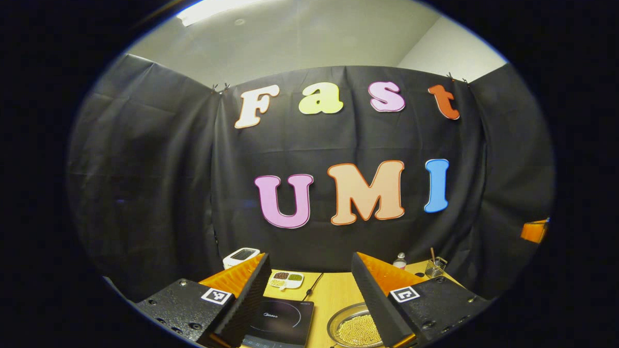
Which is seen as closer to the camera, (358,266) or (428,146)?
(358,266)

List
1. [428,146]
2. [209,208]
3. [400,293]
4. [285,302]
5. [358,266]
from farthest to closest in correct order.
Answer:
1. [209,208]
2. [428,146]
3. [285,302]
4. [358,266]
5. [400,293]

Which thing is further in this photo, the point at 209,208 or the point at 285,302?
the point at 209,208

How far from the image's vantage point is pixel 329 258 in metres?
0.724

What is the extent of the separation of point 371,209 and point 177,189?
99.9 centimetres

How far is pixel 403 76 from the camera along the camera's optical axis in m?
0.670

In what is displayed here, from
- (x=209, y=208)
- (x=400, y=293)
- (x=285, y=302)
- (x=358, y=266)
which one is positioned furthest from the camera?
(x=209, y=208)

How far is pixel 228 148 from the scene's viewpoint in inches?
35.50

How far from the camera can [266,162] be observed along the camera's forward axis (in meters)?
0.826

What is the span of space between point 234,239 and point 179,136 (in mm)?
765

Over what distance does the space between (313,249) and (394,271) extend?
2.424ft

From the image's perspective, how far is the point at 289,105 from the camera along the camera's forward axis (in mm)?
823

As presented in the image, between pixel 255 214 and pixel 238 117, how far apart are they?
674 millimetres

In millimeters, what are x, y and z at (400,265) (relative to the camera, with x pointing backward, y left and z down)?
(-486, -366, 407)

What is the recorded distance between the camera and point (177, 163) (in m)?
0.698

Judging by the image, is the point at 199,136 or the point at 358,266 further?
the point at 199,136

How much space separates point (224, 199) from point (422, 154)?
43.16 inches

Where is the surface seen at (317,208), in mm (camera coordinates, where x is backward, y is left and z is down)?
(-744, -36, 181)

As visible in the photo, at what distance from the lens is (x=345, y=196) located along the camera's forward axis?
2.289 ft

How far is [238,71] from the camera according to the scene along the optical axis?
89.8 cm

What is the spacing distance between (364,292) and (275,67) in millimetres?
1230

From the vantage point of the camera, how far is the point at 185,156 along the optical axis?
747 mm

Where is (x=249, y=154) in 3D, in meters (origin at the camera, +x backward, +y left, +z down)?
(-0.858, 0.328, -0.121)
